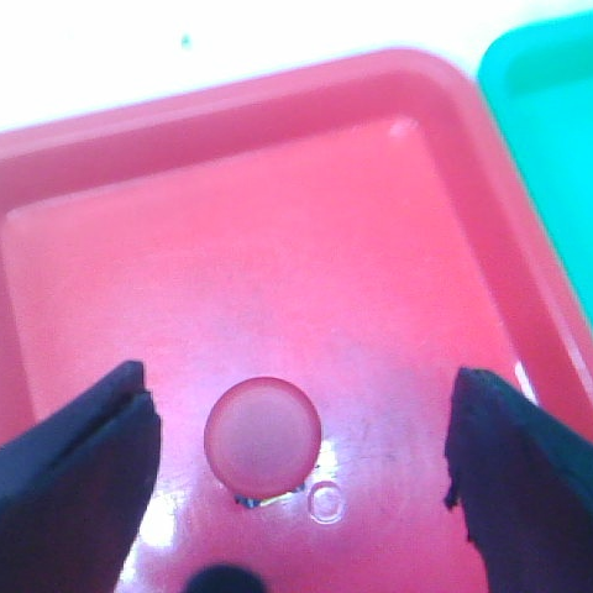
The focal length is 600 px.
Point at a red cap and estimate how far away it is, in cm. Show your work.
Pixel: (262, 435)
Endpoints: (240, 383), (285, 493)
Apparent size = sqrt((285 - 240)^2 + (493 - 383)^2) = 119 px
Physical size: about 3.7 cm
Depth = focal length * physical size / apparent size = 600 * 3.7 / 119 = 18.7 cm
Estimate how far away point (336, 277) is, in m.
0.293
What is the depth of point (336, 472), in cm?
26.2
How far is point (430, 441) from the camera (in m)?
0.271
